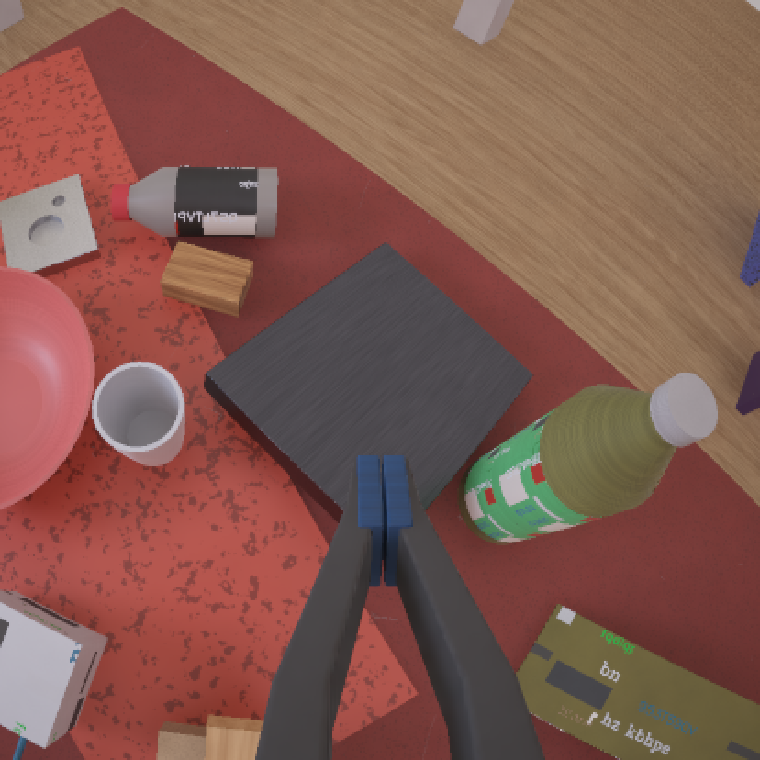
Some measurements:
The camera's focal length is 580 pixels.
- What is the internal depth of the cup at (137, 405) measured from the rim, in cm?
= 6
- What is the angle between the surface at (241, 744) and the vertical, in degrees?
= 74
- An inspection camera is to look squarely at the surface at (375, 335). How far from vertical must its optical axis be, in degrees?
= 10
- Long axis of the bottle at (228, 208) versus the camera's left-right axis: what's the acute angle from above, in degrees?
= 5
